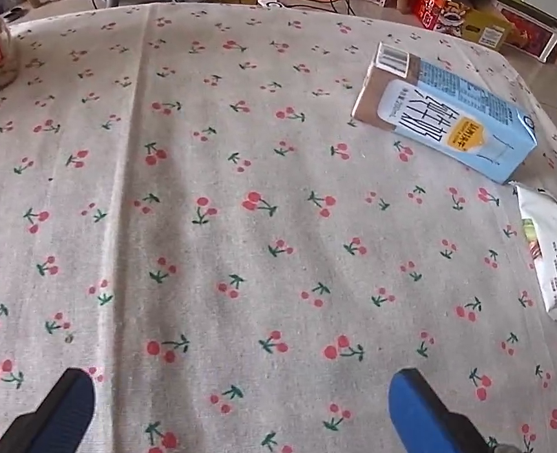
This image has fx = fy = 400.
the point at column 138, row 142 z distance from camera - 0.214 m
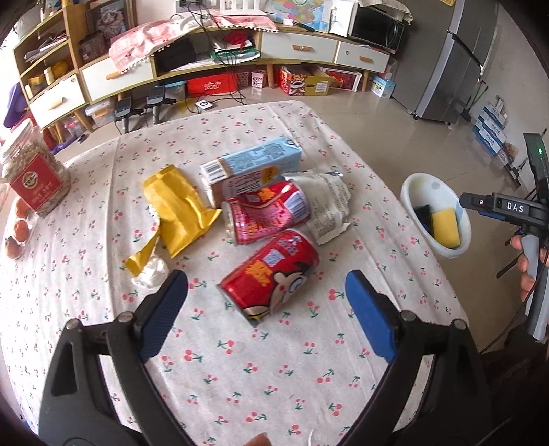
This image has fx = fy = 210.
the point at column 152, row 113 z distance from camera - 0.882 m
